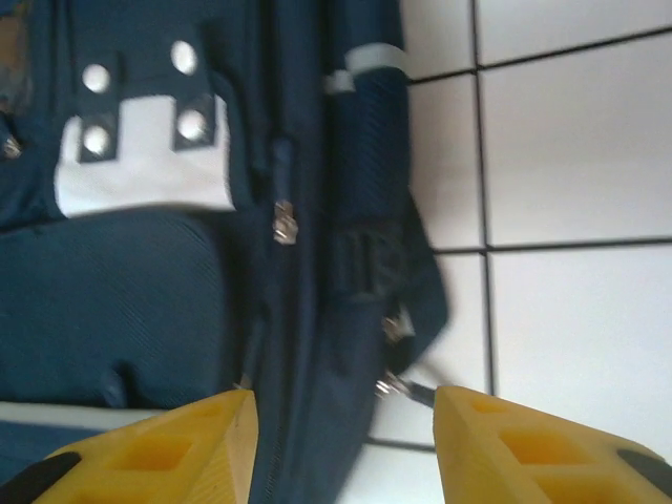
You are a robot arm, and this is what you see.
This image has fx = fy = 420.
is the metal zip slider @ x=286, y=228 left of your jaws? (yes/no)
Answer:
yes
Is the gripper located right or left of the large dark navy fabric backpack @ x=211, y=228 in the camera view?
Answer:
right
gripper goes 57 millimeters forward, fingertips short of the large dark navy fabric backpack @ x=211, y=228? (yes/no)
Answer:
yes
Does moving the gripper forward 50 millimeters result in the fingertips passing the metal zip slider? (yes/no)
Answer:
no
